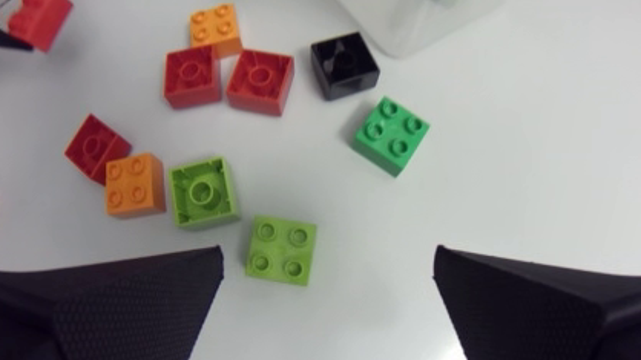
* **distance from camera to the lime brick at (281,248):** 0.166 m
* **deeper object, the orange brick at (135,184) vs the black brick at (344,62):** The black brick
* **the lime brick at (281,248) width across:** 0.032 m
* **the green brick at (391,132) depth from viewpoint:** 0.188 m
